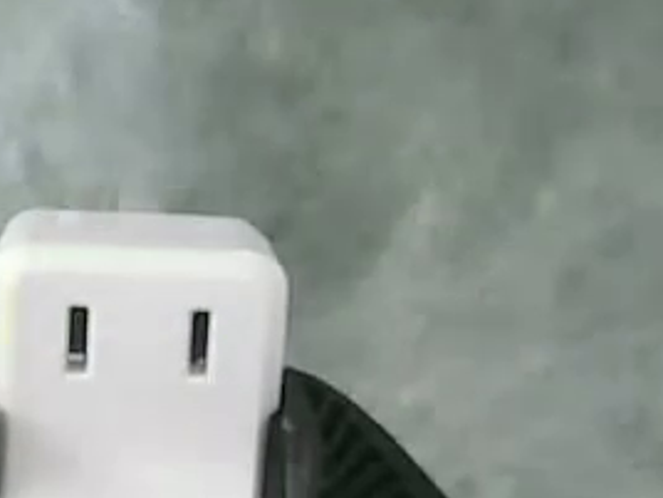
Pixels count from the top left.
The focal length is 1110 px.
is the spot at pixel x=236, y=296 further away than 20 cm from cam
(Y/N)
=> N
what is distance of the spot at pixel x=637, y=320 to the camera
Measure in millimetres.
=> Roughly 168 mm from the viewpoint.
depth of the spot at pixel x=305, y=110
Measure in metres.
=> About 0.155 m from the camera.
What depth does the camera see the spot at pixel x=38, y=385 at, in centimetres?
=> It's roughly 11.7 cm from the lens.
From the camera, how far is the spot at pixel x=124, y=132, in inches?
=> 6.1 in from the camera.
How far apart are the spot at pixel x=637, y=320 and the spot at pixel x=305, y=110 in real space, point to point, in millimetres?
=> 57 mm
